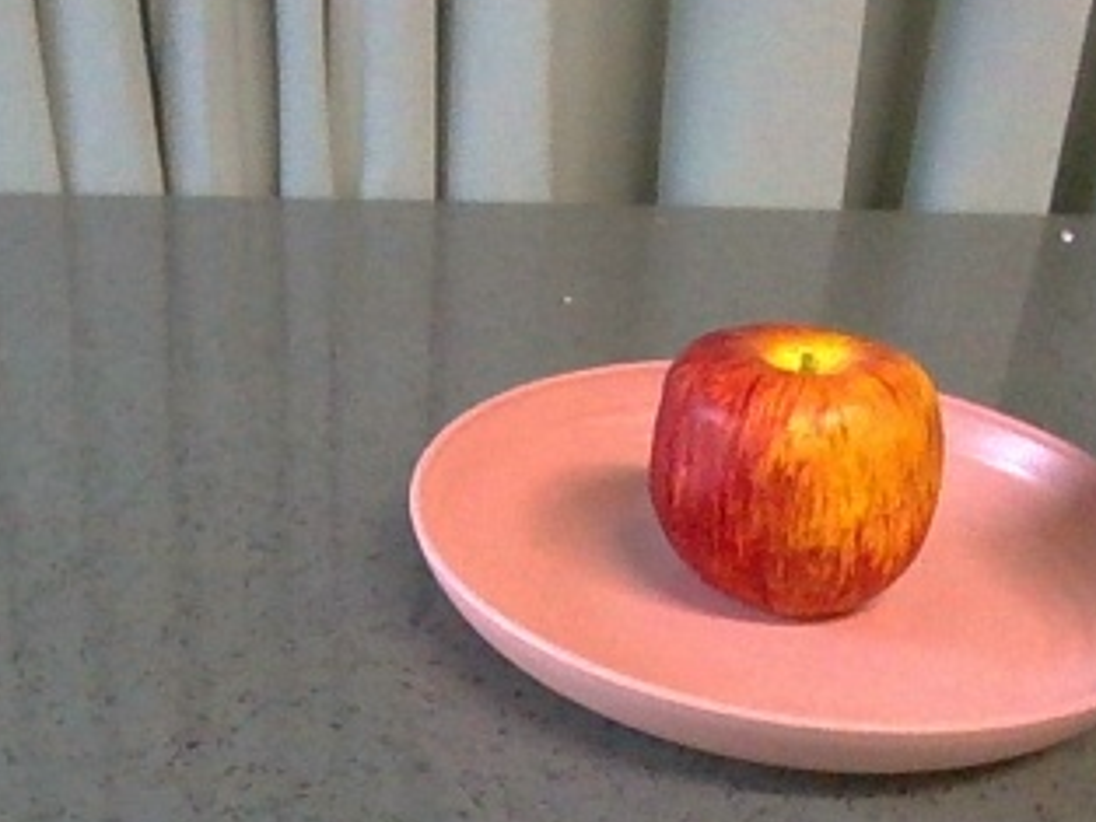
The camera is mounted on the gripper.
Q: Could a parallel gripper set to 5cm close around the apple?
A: No.
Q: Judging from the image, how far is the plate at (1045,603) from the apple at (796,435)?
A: Measured point to point, the plate at (1045,603) and the apple at (796,435) are 9.0cm apart.
